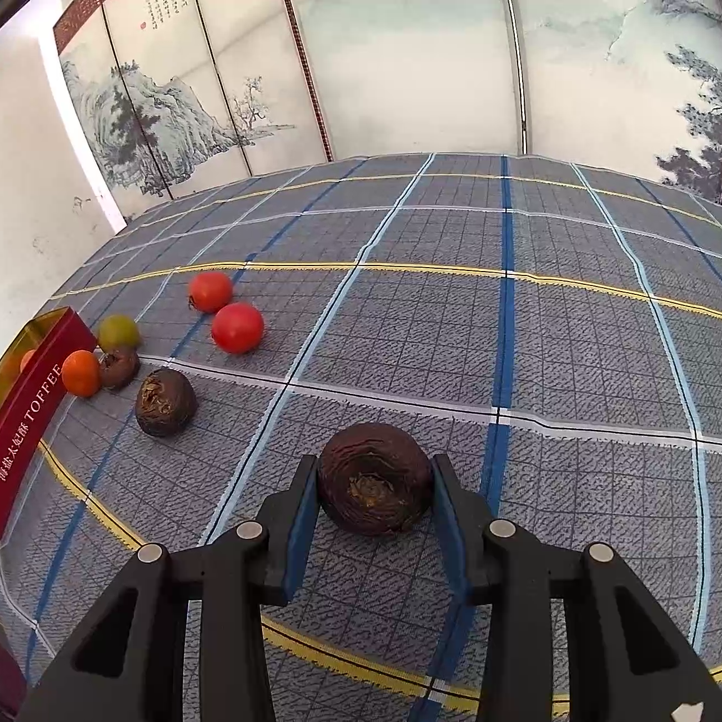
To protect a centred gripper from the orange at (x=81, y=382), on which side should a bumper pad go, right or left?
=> left
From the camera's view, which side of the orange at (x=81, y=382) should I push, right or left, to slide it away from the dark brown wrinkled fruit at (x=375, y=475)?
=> right
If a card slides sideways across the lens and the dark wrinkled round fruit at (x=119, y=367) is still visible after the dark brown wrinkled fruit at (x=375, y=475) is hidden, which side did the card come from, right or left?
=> right
